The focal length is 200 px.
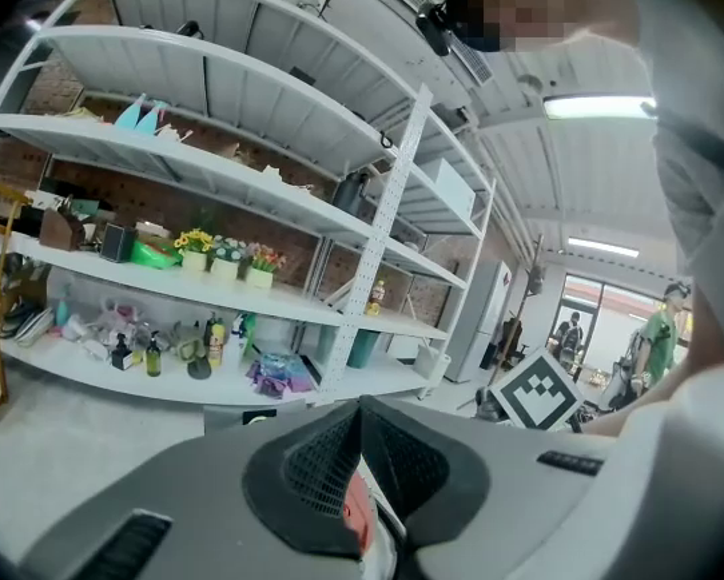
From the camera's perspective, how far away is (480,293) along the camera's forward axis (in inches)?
84.26

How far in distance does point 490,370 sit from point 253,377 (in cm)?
397.8

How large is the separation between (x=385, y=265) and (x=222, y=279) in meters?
1.370

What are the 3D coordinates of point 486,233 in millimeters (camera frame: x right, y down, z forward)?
(2011, -936, 2935)

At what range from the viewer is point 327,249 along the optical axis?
1.415 metres

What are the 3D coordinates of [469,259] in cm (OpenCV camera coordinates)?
(140.7, -40.5, 247.2)

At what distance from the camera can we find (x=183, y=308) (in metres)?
0.991

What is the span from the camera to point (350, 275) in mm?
1693

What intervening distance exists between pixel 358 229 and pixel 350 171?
61.1 centimetres

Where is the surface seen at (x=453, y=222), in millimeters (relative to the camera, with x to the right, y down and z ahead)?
(711, -531, 1471)

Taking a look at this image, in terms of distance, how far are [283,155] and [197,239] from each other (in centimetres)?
82.6

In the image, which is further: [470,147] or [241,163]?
[470,147]

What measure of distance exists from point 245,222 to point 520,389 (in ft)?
4.686

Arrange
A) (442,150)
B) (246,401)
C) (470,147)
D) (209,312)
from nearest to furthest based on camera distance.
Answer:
(246,401), (209,312), (442,150), (470,147)

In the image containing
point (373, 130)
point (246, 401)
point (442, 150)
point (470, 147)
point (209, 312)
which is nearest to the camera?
point (246, 401)

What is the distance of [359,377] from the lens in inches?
50.07

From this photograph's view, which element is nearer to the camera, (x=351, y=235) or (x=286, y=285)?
(x=351, y=235)

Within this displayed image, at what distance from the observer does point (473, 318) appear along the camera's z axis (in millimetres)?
2136

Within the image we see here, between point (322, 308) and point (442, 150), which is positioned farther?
point (442, 150)

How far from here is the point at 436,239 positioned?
2036mm

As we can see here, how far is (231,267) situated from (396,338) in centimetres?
171.3

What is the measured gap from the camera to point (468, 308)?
220.4 centimetres

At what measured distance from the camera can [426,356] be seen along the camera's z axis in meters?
1.658
